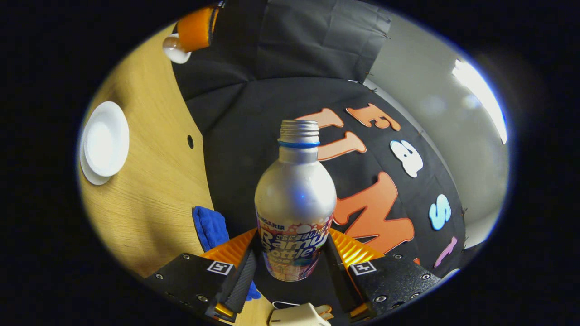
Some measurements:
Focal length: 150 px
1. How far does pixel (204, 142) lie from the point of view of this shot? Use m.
0.530
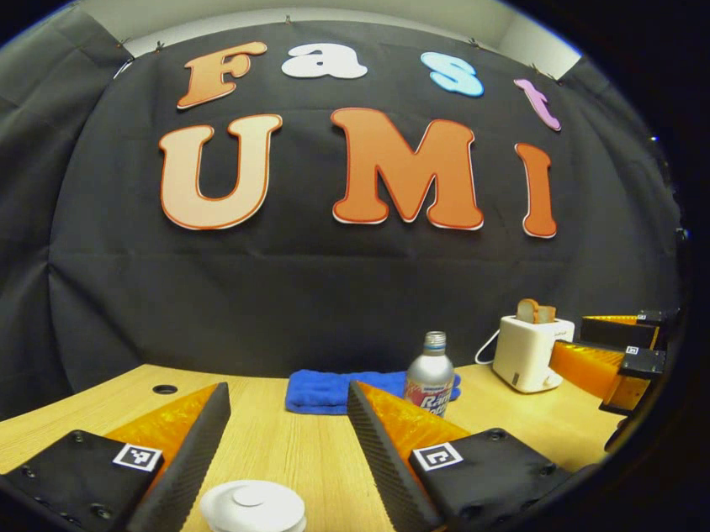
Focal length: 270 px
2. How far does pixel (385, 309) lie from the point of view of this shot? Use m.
0.595
